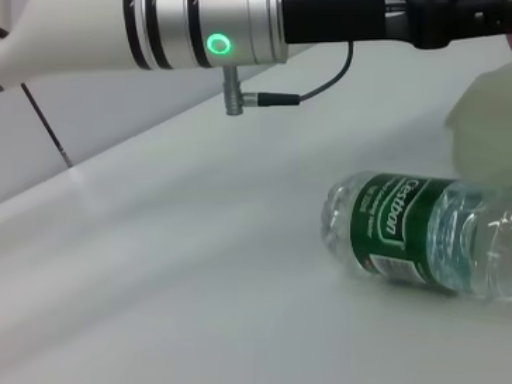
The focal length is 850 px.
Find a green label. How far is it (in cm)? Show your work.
Pixel: (394, 204)
Endpoints: (394, 279), (403, 176)
Span in the image = √((403 − 394)² + (279 − 176)²) = 103 px
Actual span ≈ 5.7 cm
Depth = focal length × actual span ÷ span in the image = 850 × 5.7 ÷ 103 = 47.0 cm
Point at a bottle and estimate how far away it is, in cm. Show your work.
Pixel: (501, 245)
Endpoints: (474, 295), (489, 187)
Span in the image = √((489 − 474)² + (295 − 187)²) = 109 px
Actual span ≈ 5.7 cm
Depth = focal length × actual span ÷ span in the image = 850 × 5.7 ÷ 109 = 44.4 cm
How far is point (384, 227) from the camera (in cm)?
46.1
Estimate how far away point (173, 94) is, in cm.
89.1
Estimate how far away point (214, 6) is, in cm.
45.1
